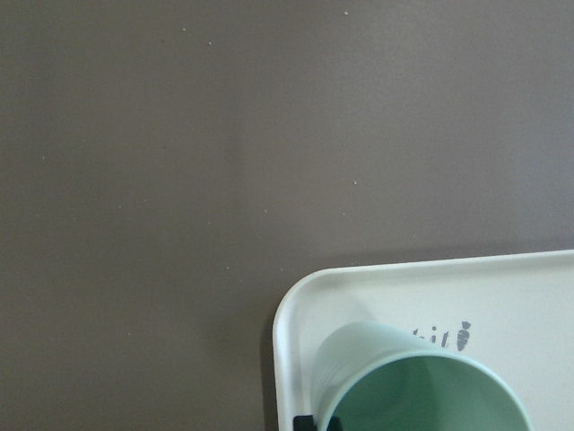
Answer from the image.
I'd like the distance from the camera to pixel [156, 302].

Estimated at 0.231 m.

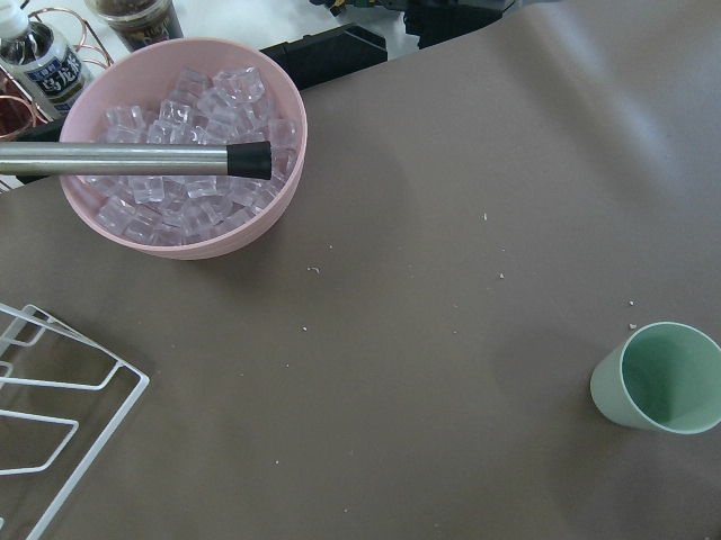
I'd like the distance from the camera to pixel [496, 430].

Estimated at 0.428 m.

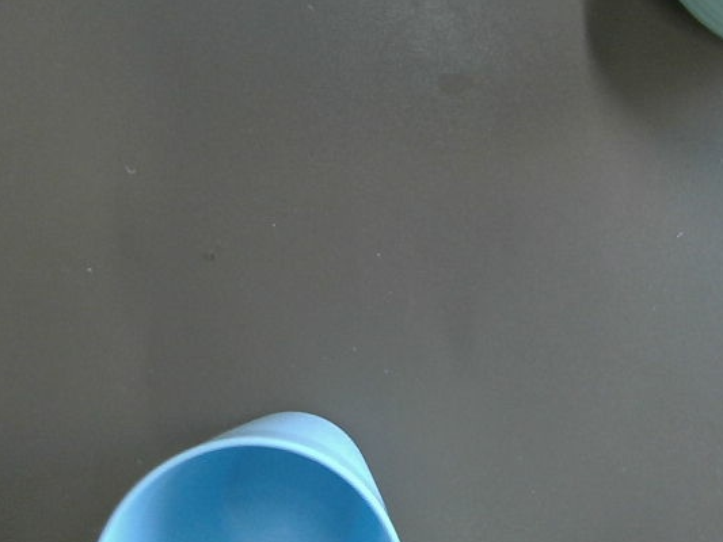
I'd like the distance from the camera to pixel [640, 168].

Estimated at 0.235 m.

